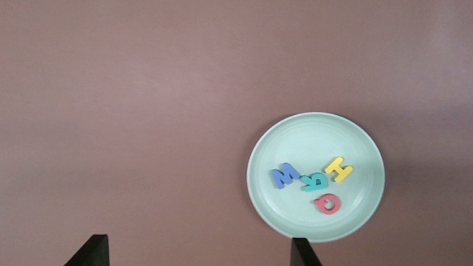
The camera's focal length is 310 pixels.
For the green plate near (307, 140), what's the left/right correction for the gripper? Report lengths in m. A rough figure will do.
right 0.15 m
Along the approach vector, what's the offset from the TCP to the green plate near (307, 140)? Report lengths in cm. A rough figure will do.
~32 cm
